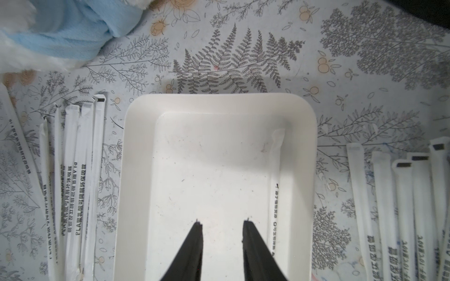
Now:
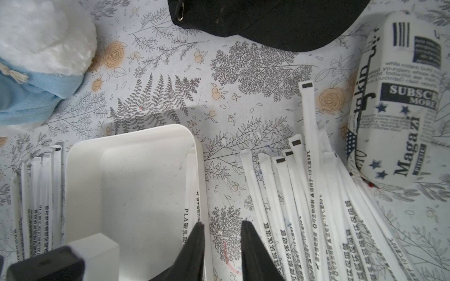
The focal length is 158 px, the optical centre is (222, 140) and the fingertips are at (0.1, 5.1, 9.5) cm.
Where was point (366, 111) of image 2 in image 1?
out of view
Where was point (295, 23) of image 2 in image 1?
out of view
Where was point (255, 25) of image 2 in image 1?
out of view
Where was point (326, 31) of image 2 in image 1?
out of view
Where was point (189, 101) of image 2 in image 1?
[283, 69]
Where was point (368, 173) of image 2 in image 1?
out of view
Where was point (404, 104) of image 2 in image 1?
out of view
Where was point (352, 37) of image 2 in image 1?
out of view
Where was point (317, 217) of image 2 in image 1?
out of view
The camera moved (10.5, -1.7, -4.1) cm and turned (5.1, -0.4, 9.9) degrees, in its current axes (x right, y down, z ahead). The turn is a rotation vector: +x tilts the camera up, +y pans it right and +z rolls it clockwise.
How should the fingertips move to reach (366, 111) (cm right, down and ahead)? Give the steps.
Same point in image 1: out of view, so can't triangulate
Depth ≈ 15.1 cm
Right of the camera ≈ 13.8 cm
Down from the camera ≈ -2.6 cm
Offset = (right, down, depth) - fingertips = (13.8, -2.6, 15.1) - (0.1, 5.1, 9.5) = (13.7, -7.7, 5.6) cm
Between the fingers? no
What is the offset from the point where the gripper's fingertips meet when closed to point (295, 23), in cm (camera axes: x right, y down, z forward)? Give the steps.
Same point in image 1: out of view, so can't triangulate
Depth ≈ 18.5 cm
Right of the camera ≈ 8.6 cm
Down from the camera ≈ -12.8 cm
Offset = (right, down, depth) - fingertips = (8.6, -12.8, 18.5) - (0.1, 5.1, 9.5) = (8.5, -17.9, 9.0) cm
Between the fingers? no
